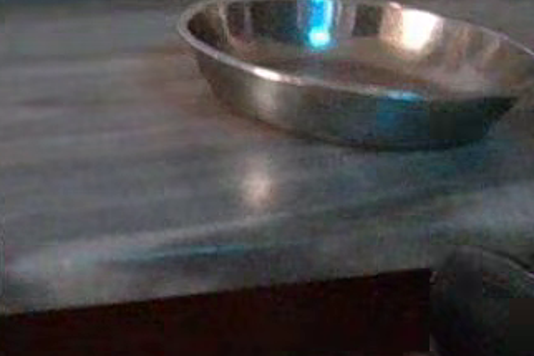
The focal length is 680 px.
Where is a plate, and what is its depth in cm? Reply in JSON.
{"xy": [354, 70], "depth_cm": 32.7}
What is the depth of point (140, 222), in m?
0.21
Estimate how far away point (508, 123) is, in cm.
29.5
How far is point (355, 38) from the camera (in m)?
0.34
